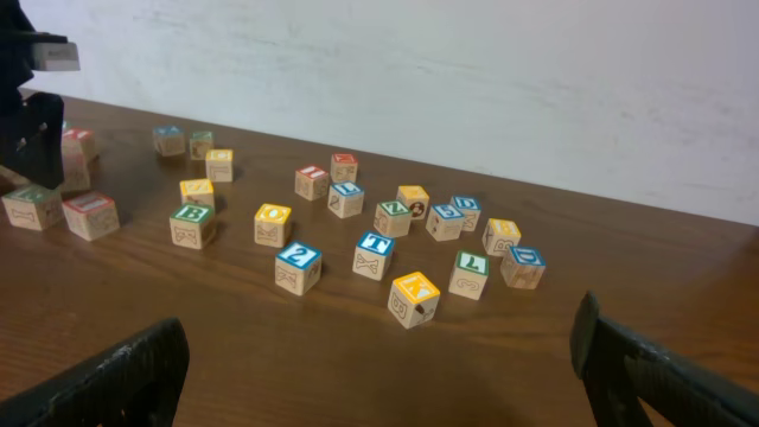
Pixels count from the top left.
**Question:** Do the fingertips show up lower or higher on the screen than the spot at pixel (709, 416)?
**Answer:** In the shot, the fingertips appear higher than the spot at pixel (709, 416).

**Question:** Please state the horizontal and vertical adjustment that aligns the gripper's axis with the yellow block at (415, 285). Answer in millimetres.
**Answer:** You'd move 31 mm to the right and 114 mm down.

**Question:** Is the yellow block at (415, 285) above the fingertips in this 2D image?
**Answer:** Yes.

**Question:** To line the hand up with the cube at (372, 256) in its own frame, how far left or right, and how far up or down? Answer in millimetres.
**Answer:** To line the gripper up with the cube at (372, 256) in its own frame, it should move 4 mm to the left and 111 mm down.

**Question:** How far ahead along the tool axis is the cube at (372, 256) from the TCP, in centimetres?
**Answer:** About 23.0 cm, forward only.

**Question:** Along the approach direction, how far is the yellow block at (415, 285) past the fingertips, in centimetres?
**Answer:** 19.0 cm from the fingertips.

